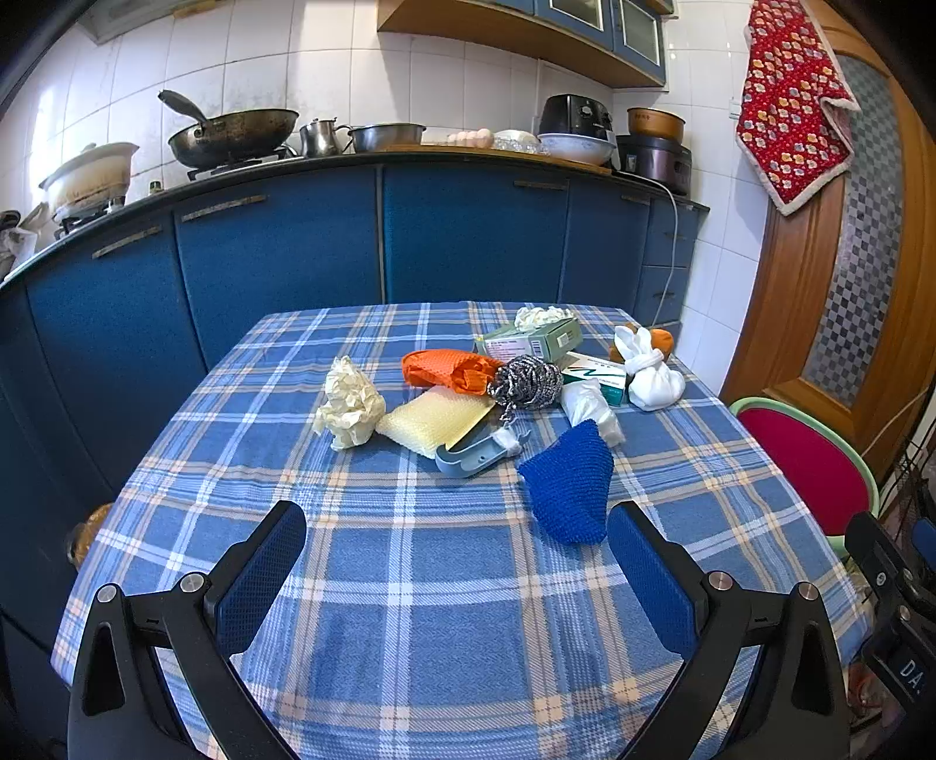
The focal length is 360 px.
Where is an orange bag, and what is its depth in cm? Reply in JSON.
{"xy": [460, 370], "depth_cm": 27.1}
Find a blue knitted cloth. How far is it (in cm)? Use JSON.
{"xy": [567, 479], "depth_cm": 18.8}
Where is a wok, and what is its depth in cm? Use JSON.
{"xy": [241, 135], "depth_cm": 49.1}
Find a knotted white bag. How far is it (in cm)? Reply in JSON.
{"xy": [658, 386], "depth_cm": 28.7}
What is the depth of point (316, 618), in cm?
14.8
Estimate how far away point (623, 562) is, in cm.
9.3
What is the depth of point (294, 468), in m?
0.237
